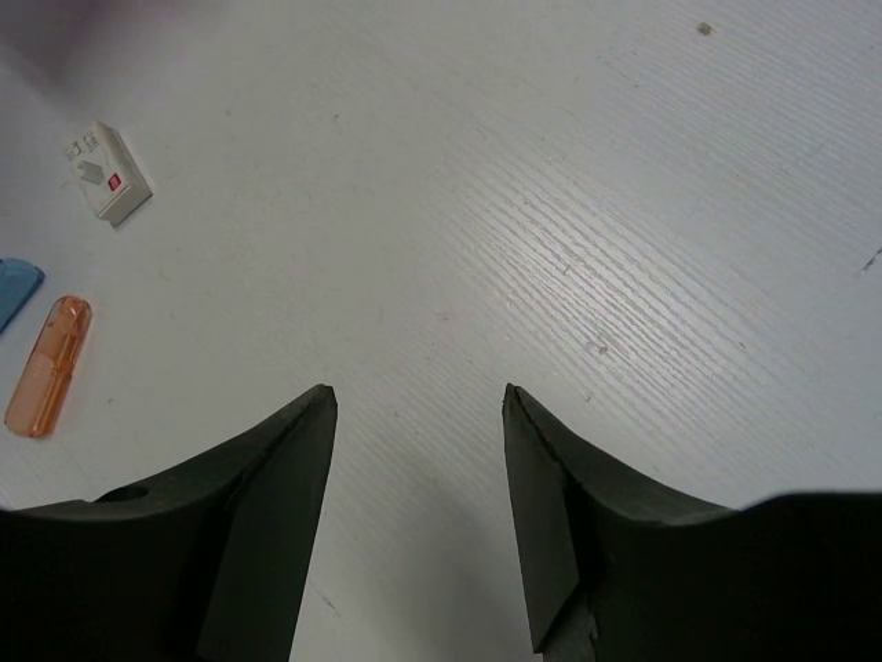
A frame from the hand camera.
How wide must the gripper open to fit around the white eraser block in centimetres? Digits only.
3.3
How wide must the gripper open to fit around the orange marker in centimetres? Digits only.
2.5
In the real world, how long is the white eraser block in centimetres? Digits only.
5.5
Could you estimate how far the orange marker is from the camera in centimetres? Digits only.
31.2
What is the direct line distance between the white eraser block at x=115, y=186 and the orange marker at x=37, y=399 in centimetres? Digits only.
13.2
